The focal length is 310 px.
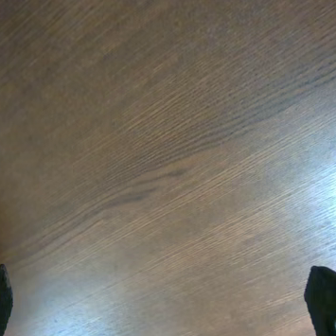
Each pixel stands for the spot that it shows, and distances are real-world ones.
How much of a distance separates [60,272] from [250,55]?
0.313 meters

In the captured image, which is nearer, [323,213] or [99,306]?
[323,213]

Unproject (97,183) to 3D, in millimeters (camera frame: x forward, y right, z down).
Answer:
(322, -75, 16)

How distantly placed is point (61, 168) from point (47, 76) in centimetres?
9.3

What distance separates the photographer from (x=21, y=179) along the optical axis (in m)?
0.329

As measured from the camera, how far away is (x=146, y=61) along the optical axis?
0.921ft

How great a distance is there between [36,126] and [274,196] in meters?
0.251

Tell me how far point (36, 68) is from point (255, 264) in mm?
301

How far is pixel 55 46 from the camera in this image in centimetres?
28.4

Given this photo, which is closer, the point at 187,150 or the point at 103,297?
the point at 187,150

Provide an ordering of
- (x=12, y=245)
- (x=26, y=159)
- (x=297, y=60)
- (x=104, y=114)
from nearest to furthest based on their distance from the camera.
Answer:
(x=297, y=60) → (x=104, y=114) → (x=26, y=159) → (x=12, y=245)

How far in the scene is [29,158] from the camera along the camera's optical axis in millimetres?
321

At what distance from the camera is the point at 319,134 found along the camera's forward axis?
28.6cm

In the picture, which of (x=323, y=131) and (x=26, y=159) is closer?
(x=323, y=131)

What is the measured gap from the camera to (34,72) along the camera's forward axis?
29.3 centimetres

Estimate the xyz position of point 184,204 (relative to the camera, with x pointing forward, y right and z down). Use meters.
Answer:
(0.319, 0.018, 0.037)

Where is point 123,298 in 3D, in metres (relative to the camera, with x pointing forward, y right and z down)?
(0.363, -0.053, 0.155)

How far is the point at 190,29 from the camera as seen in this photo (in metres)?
0.269

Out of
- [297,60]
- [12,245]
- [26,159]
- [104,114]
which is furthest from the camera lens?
[12,245]

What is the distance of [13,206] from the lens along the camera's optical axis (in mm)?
340

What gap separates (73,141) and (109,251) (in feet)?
0.429

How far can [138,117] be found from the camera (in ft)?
0.974

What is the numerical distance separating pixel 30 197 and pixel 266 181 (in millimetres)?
252
